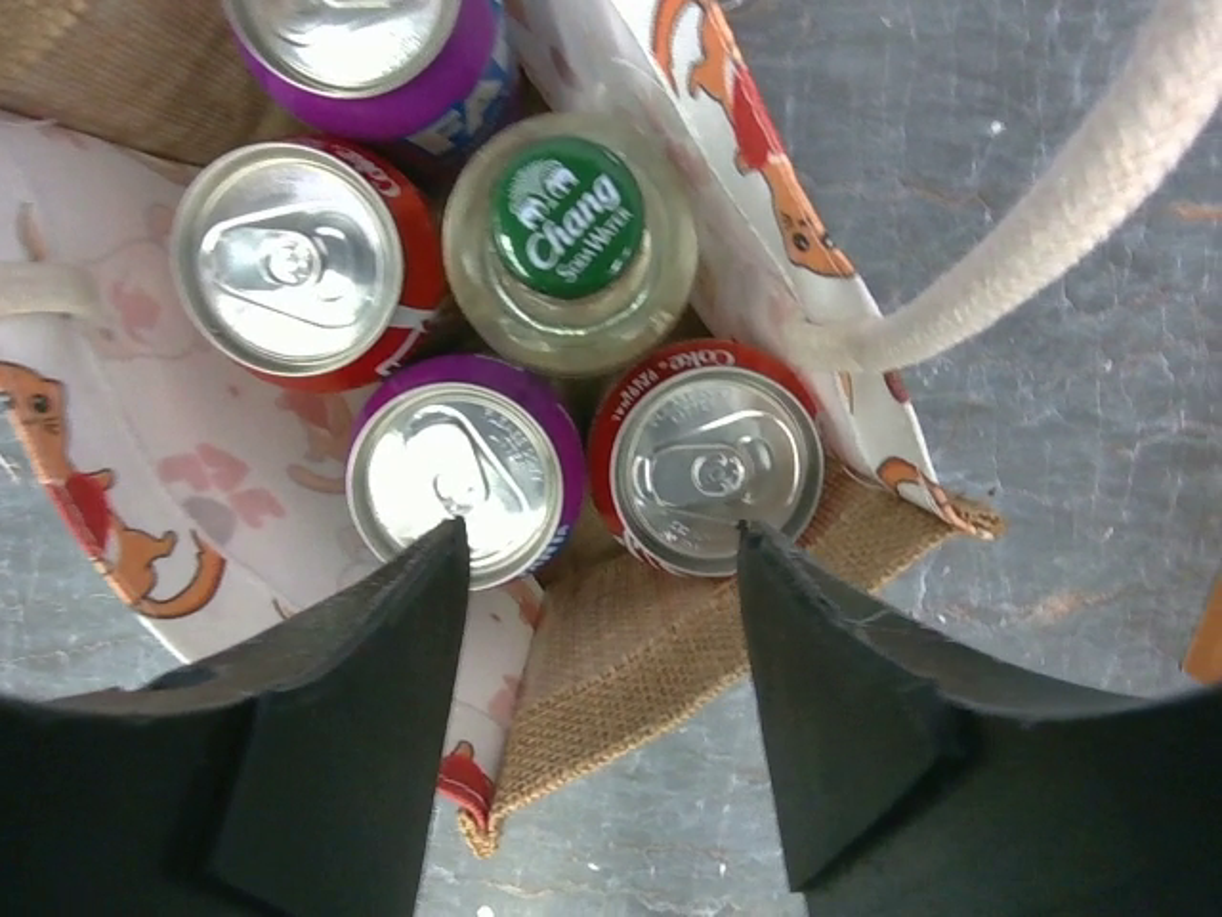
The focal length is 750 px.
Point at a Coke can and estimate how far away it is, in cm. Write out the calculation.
Position in the image: (302, 239)
Endpoints: (291, 141), (325, 391)
Size in the image = √((325 - 291)² + (391 - 141)²) = 252 px
Real size ≈ 5.8 cm
Distance from the camera = focal length × real size / size in the image = 750 × 5.8 / 252 = 17.3 cm
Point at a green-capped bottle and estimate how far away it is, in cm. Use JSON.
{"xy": [569, 230], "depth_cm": 12.2}
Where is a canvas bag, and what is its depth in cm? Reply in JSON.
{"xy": [625, 660], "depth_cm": 18.3}
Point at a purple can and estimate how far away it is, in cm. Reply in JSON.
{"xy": [417, 75], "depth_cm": 16.9}
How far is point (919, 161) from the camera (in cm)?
28.4
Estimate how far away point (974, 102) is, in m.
0.281
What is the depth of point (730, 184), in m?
0.167
